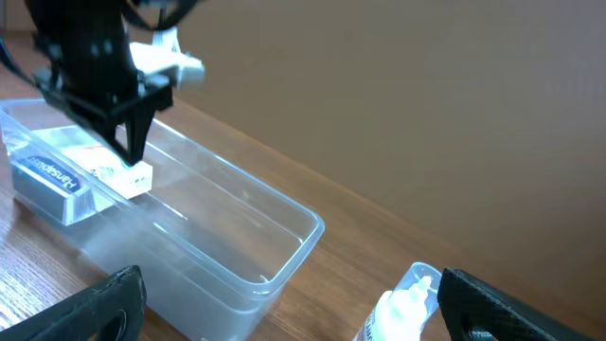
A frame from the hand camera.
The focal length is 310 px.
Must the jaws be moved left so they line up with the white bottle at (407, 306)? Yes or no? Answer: No.
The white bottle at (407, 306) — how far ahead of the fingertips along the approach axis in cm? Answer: 8.8
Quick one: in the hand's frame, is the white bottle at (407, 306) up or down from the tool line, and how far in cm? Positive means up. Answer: -11.0
